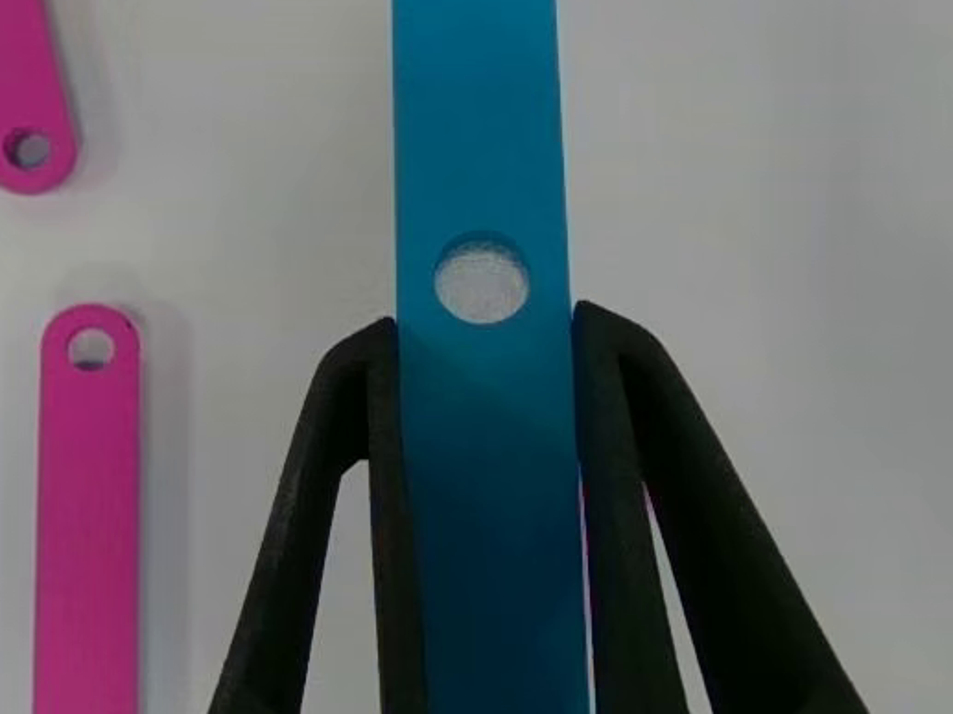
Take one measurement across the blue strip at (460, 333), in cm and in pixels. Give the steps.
True size ≈ 1.9 cm
Edges: (399, 336), (569, 329)
Size in pixels = √((569 - 399)² + (336 - 329)²) = 170 px
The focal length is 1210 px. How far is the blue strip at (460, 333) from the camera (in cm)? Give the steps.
Distance = focal length · true size / size in pixels = 1210 · 1.9 / 170 = 13.5 cm
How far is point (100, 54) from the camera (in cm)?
27.0
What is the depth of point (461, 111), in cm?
13.8
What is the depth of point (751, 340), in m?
0.28
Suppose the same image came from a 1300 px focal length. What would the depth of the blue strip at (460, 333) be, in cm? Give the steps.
Distance = focal length · true size / size in pixels = 1300 · 1.9 / 170 = 14.5 cm
